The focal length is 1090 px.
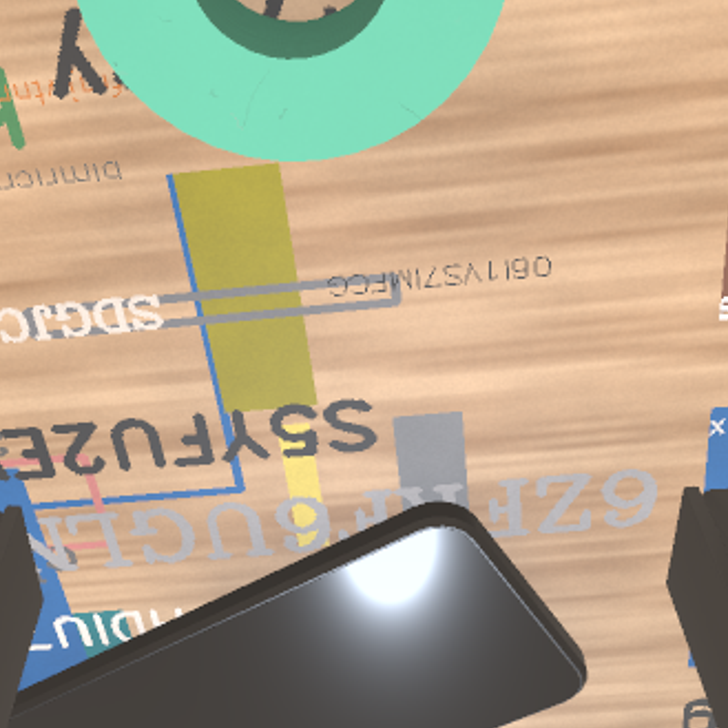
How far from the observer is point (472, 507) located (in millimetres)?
256

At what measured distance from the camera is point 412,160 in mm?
204

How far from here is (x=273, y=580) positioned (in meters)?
0.263

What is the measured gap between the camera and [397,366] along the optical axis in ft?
0.761

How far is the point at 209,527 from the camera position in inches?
10.18

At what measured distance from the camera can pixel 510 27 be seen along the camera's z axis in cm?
19.0

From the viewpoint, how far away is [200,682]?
278 mm

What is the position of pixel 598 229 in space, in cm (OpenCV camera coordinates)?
(4.6, -2.6, 21.3)

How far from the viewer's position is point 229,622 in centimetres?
26.6

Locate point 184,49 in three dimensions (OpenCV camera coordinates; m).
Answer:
(-0.029, -0.050, 0.172)

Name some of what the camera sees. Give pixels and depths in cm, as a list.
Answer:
- phone [293, 687]: 28.0 cm
